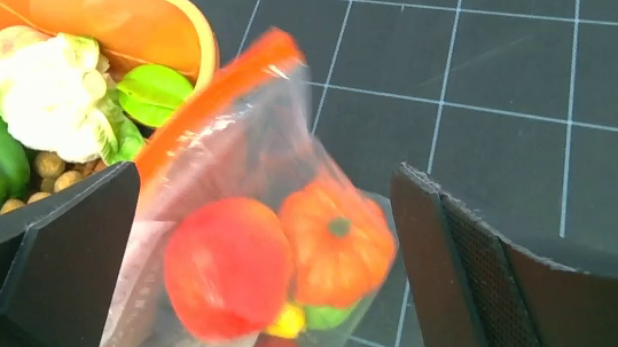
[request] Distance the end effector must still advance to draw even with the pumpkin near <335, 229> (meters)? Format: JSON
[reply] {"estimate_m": 0.041}
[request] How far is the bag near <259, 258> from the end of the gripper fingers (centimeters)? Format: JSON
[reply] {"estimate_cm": 11.5}
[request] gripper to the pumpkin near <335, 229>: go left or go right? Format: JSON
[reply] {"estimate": "right"}
